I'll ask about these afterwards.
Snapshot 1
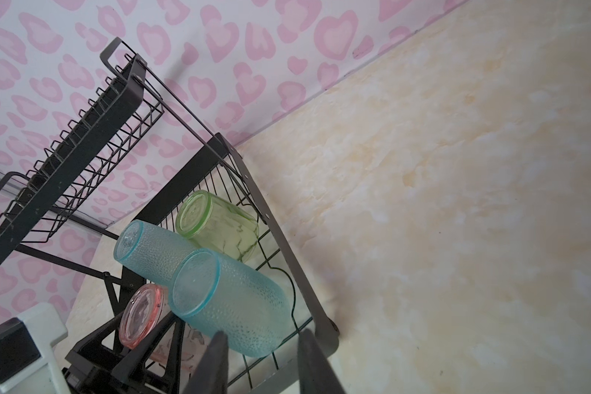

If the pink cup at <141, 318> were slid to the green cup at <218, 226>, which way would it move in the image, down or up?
Up.
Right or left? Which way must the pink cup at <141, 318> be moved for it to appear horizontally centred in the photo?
Right.
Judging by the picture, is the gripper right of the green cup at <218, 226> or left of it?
Right.
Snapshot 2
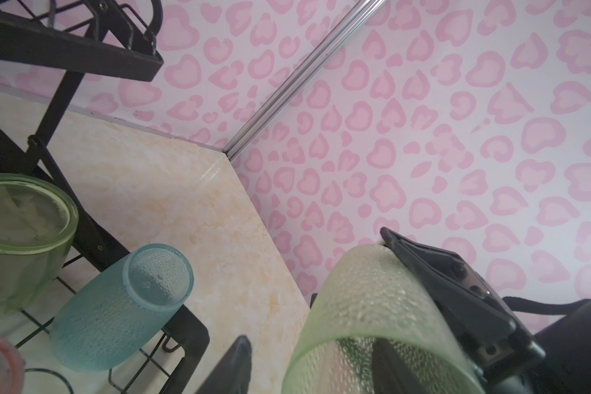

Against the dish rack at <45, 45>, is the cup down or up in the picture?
Down.
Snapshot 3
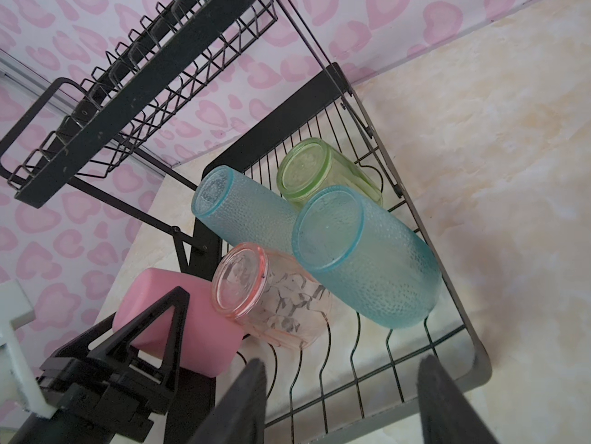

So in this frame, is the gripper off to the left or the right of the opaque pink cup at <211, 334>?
Right.
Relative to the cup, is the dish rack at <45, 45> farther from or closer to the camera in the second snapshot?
Closer.
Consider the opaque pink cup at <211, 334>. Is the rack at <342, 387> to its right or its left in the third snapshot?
Right.
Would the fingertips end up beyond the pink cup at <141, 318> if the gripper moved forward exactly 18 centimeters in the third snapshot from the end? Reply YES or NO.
YES.
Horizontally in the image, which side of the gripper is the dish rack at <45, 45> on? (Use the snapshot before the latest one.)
Left.
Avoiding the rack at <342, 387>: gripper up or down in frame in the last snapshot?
Up.
